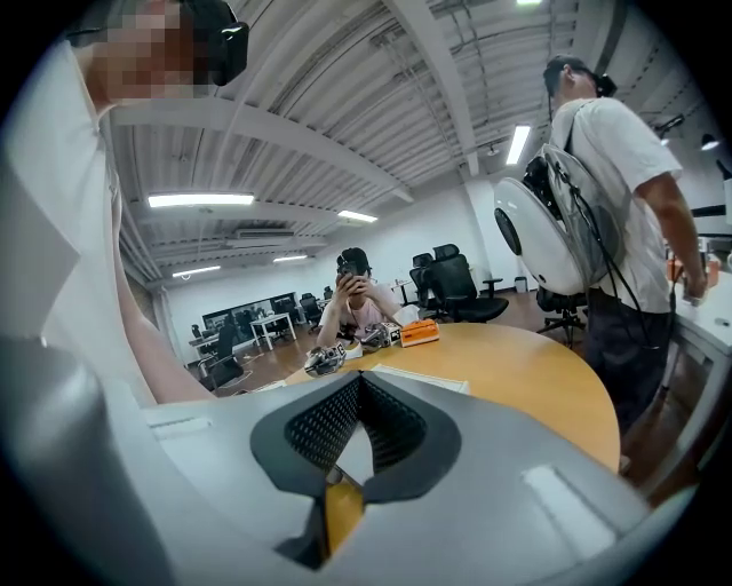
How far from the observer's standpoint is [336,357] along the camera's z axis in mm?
642

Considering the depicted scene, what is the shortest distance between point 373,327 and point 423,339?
23.2 centimetres

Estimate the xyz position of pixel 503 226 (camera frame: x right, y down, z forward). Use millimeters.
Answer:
(475, -218, 483)

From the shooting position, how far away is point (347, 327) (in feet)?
3.359

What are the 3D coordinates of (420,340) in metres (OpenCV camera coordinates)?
(0.230, 0.217, 0.696)

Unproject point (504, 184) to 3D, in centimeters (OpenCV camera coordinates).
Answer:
(44.7, -33.6, 41.5)

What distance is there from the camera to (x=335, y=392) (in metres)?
0.079

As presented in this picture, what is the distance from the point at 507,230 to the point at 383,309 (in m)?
0.616

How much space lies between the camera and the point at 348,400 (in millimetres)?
88

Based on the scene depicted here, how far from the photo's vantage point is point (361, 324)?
99.4 centimetres

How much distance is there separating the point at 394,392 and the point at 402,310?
0.696 metres

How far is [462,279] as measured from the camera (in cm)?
187.0

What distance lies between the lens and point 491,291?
5.494 ft

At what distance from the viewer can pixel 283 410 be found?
59 mm

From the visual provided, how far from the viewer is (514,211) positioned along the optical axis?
0.405m
